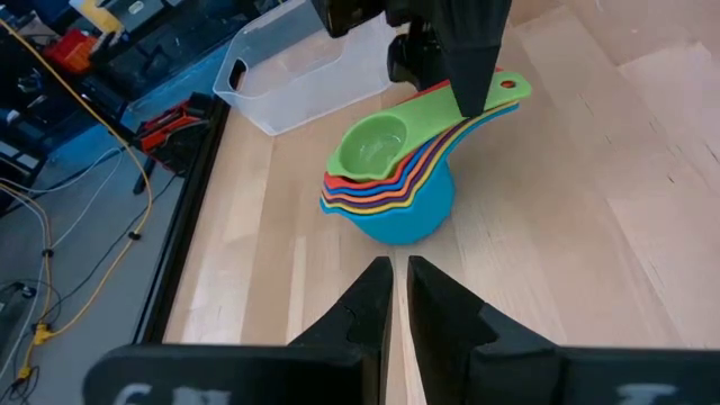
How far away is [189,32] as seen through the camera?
311.7 cm

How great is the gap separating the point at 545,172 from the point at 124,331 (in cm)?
222.8

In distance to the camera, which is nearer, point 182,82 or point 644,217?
point 644,217

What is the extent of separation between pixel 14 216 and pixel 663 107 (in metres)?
5.24

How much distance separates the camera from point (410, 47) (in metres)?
0.28

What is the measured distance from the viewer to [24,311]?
2570mm

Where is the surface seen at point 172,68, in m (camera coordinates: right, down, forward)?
(-1.769, -1.287, 3.352)

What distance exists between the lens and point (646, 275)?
195 millimetres

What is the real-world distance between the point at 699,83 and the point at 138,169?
344.6 cm

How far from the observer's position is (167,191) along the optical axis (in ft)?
8.19

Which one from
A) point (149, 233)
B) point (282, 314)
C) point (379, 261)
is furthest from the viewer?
point (149, 233)

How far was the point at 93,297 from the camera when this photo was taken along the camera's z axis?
2220mm

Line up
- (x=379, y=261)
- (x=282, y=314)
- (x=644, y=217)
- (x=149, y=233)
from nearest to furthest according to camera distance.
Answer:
(x=379, y=261)
(x=644, y=217)
(x=282, y=314)
(x=149, y=233)

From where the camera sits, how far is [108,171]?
3.34m

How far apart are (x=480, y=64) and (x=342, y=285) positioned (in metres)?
0.18

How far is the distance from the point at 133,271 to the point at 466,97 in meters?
2.46

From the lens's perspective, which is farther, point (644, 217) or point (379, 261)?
point (644, 217)

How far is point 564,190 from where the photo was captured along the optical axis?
9.31 inches

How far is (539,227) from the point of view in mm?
231

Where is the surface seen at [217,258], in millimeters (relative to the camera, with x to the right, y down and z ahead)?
(-149, 52, 371)

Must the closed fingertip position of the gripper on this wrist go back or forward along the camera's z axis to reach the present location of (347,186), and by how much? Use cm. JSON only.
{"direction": "forward", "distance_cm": 13.6}

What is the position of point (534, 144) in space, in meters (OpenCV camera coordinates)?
(0.125, -0.046, 0.265)

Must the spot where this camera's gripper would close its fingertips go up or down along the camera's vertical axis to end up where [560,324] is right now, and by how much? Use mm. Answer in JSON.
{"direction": "down", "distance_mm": 46}

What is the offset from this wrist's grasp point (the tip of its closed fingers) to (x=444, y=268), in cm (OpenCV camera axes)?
(4.5, 2.3, 13.8)

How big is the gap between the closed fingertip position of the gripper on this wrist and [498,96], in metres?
0.15

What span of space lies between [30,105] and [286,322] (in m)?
2.54

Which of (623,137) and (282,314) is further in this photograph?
(282,314)
